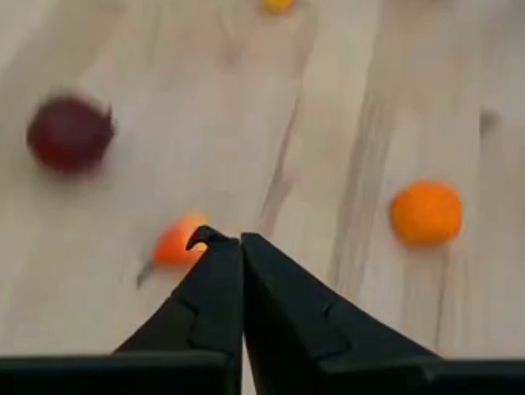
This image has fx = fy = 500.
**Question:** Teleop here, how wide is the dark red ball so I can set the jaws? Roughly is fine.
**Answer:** 4 cm

